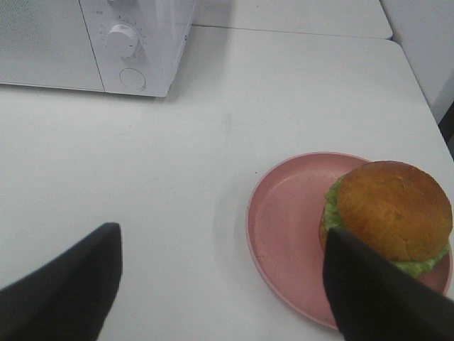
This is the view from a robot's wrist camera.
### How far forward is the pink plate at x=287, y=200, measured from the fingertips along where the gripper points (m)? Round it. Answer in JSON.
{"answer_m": 0.26}

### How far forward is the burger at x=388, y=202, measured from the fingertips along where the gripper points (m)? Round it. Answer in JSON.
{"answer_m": 0.17}

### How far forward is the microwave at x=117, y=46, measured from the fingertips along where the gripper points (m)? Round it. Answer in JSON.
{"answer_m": 0.36}

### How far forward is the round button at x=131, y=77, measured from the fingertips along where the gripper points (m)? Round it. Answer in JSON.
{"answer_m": 0.39}

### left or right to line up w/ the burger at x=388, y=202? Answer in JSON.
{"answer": "right"}

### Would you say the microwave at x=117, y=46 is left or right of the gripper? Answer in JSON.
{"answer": "left"}

